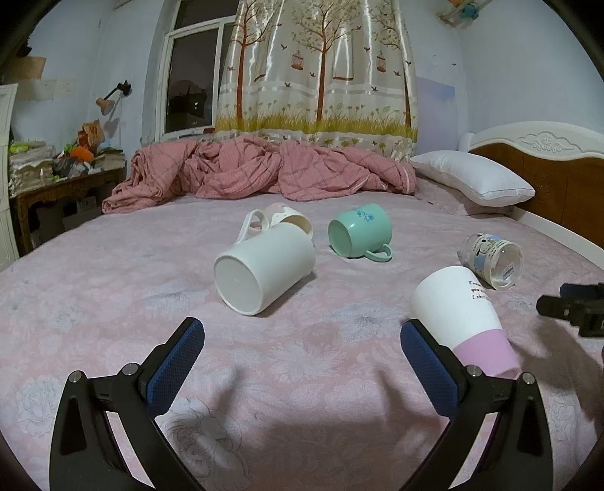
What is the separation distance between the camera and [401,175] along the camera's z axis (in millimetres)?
1078

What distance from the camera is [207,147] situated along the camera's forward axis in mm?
997

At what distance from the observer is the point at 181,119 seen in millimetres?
1321

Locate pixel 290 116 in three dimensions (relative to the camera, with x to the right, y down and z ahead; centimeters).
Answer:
(-5.2, -78.0, 116.3)

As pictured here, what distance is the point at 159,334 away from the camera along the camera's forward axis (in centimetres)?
19.6

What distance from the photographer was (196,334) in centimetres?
9.8

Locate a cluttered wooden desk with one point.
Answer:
(57, 181)

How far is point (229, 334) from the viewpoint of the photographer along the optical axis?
0.691ft

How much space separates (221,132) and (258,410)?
137.8 cm

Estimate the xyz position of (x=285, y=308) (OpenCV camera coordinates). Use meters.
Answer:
(-0.017, 0.065, 0.262)

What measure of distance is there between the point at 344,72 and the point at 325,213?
98.1cm

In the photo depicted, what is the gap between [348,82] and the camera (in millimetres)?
1037

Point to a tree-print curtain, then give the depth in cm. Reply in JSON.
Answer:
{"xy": [321, 68], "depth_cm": 106.9}

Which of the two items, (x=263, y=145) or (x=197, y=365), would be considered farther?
(x=263, y=145)

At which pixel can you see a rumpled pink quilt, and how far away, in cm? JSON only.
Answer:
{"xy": [257, 170], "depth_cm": 95.7}

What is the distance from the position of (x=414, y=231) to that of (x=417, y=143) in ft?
3.373

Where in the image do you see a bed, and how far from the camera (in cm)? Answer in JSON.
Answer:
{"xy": [302, 377], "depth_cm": 16.5}

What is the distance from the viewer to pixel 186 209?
0.735 m

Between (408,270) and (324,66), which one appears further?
(324,66)

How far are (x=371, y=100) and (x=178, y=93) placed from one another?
53.39 inches

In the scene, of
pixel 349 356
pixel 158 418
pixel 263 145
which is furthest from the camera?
pixel 263 145

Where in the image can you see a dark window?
[189, 83]
